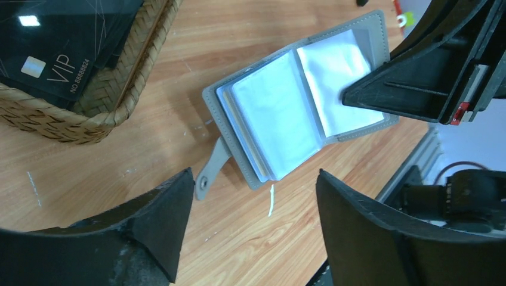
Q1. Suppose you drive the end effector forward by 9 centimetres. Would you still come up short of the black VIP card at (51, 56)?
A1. no

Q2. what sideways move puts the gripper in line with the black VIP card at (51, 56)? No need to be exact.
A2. 13 centimetres to the left

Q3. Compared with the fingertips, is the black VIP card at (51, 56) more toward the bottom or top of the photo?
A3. top

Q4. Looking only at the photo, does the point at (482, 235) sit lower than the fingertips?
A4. yes

